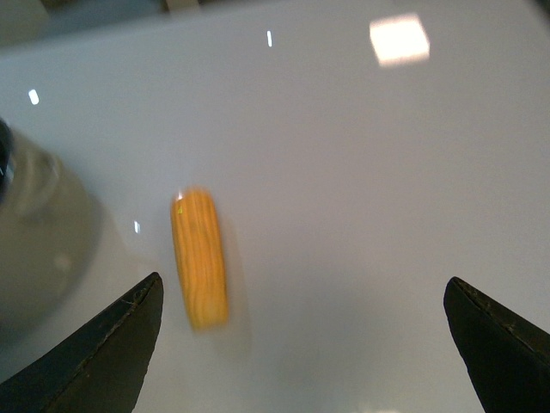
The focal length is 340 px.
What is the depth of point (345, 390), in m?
0.321
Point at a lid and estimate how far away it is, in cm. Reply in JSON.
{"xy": [6, 141], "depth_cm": 33.3}
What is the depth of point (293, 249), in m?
0.396
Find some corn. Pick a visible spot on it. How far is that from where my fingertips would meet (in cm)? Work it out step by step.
Where the fingertips would meet: at (302, 287), depth ≈ 10.0 cm
Corn: at (195, 230), depth ≈ 36.3 cm
Ahead = object depth − fingertip depth = 36.3 − 10.0 = 26.3 cm
Right of the fingertips ≈ -9.2 cm
Down from the fingertips ≈ -0.2 cm
Distance = √(ahead² + right² + down²) = √(26.3² + (-9.2)² + (-0.2)²) = 27.9 cm
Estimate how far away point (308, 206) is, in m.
0.422
